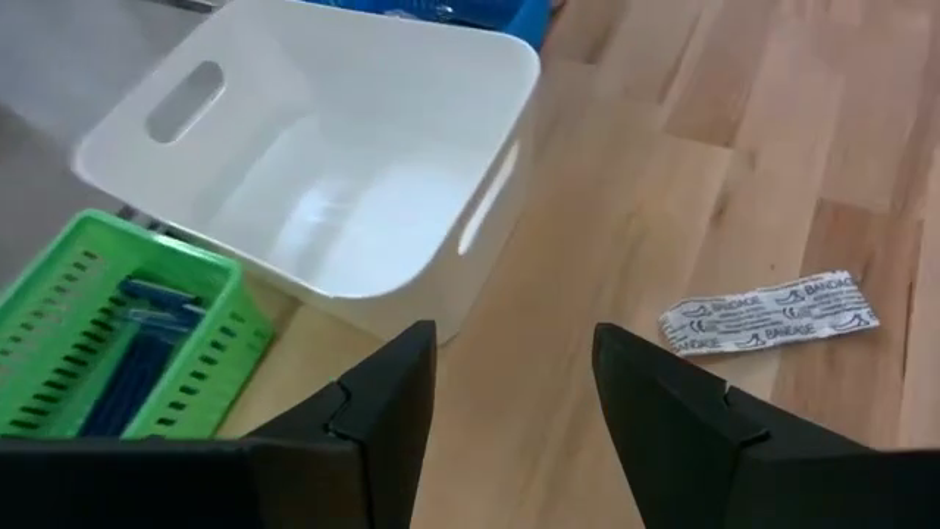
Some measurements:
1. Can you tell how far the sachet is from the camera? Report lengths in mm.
211 mm
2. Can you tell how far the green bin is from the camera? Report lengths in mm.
243 mm
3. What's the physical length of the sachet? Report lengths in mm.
87 mm
